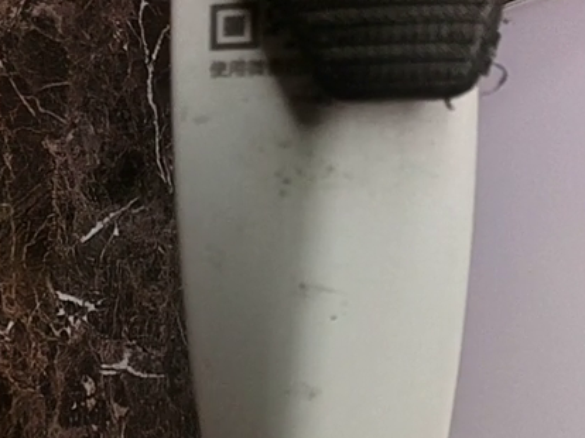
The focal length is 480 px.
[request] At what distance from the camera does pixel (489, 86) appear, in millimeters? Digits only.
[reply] 665
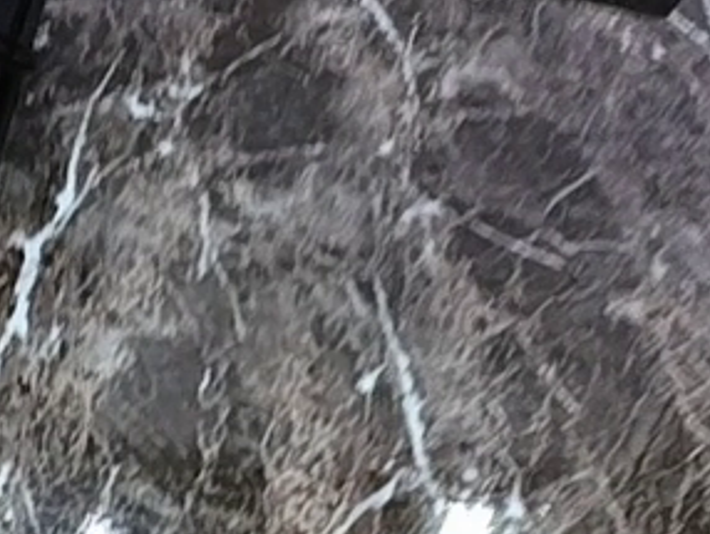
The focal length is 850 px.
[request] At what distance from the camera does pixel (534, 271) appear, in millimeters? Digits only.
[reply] 339
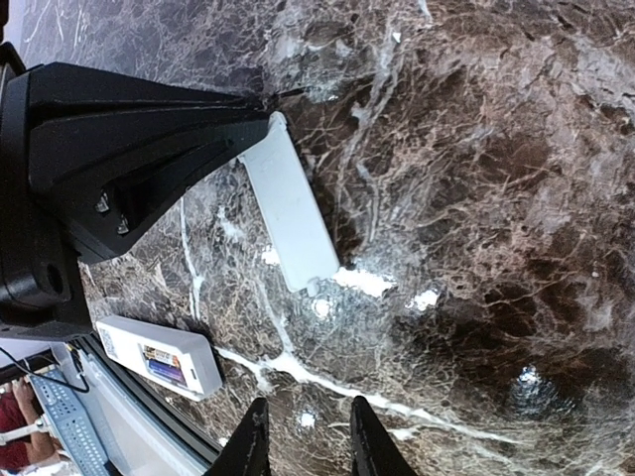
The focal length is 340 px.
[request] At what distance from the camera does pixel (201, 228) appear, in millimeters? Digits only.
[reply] 161
